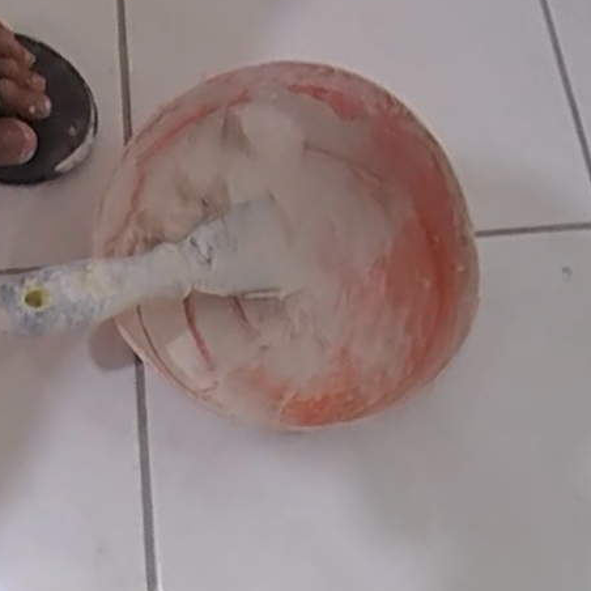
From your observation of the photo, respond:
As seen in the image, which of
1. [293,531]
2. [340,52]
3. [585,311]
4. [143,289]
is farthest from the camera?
[340,52]

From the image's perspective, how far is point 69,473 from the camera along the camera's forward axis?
0.427 meters

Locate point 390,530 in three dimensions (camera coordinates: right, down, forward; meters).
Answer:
(0.053, 0.132, 0.437)

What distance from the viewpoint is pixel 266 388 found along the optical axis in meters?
0.446

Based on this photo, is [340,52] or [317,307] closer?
[317,307]

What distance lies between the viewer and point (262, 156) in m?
0.478

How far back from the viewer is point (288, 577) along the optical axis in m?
0.415

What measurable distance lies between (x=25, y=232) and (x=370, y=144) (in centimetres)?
21.9

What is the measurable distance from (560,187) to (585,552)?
9.03 inches

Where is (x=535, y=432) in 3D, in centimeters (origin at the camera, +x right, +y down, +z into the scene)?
(14.0, 8.0, 46.3)

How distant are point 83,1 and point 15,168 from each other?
14.8 centimetres

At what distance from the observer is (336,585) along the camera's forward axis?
0.416m

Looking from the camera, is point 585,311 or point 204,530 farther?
point 585,311

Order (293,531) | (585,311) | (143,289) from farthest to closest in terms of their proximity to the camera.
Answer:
(585,311) > (293,531) > (143,289)

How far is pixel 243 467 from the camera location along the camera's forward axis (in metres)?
0.431

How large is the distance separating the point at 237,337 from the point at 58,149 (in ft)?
0.537

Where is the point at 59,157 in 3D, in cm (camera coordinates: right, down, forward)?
(-14.7, -8.6, 47.4)

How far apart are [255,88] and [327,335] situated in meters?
0.151

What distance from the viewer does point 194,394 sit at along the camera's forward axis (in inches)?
17.39

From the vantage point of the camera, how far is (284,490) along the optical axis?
0.431 meters

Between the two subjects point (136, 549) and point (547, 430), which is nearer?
point (136, 549)

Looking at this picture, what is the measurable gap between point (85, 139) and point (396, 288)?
21.5 cm

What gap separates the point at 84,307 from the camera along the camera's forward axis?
0.362m
